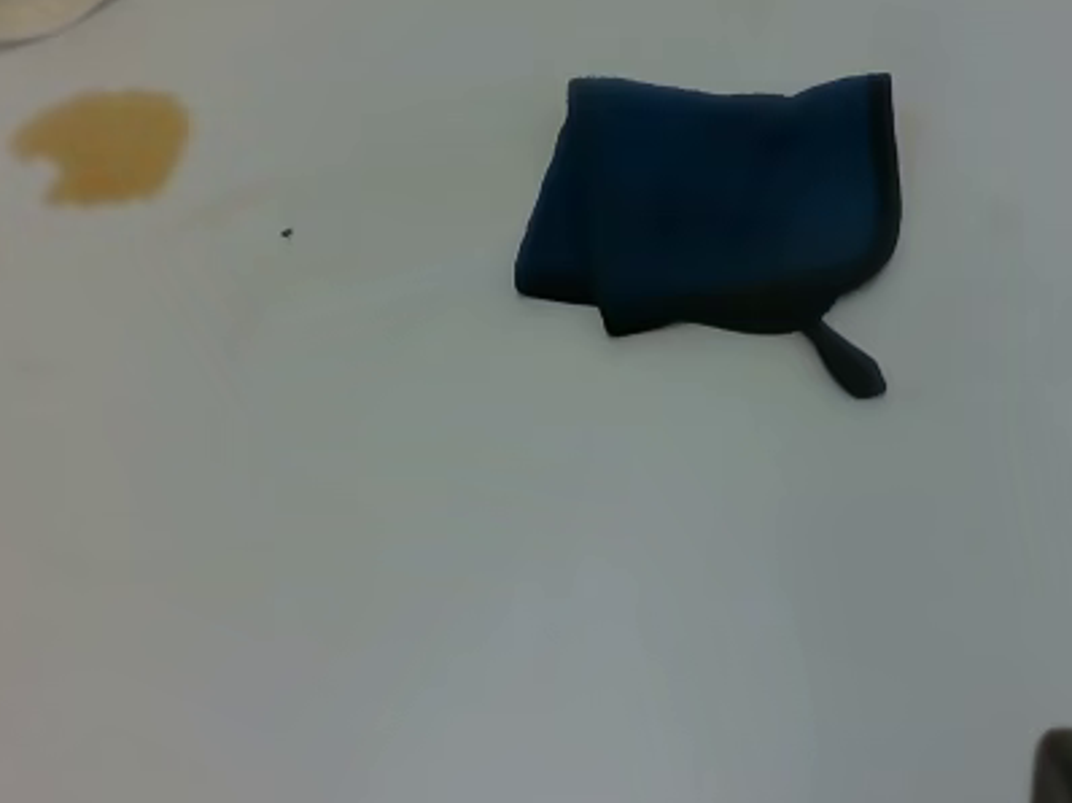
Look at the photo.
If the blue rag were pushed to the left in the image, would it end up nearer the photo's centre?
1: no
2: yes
2: yes
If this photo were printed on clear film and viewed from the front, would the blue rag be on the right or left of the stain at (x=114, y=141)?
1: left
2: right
2: right
